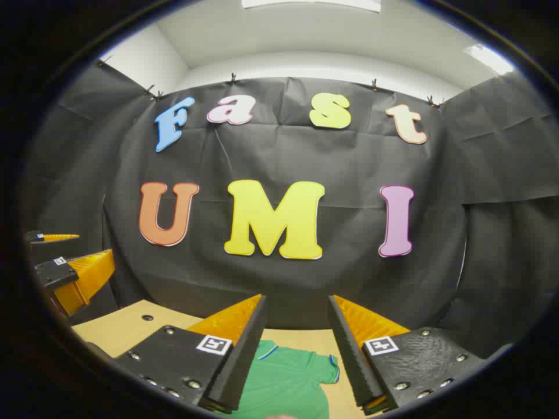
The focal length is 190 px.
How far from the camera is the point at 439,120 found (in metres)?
0.658

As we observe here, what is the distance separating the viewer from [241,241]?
0.641 m

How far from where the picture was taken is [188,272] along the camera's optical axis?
0.623m

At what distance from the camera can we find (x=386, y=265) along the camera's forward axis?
0.563 metres

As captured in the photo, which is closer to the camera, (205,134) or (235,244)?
(235,244)

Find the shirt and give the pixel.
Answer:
(286, 384)

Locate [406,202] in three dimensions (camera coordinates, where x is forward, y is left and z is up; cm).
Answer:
(58.5, -47.5, 3.5)

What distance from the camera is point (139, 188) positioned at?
68.7cm

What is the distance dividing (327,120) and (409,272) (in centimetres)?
79.7

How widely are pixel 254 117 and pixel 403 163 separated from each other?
689 millimetres

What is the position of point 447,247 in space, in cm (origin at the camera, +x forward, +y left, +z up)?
(52.6, -69.0, -17.7)

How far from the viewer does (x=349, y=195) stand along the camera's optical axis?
62.9cm

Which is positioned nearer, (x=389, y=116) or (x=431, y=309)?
(x=431, y=309)

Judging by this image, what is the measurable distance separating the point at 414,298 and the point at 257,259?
25.71 inches

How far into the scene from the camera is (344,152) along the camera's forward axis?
67.2 centimetres

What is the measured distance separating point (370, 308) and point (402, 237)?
1.091 feet

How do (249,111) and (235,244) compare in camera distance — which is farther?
(249,111)

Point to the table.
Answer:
[123,329]

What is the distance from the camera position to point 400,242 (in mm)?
560
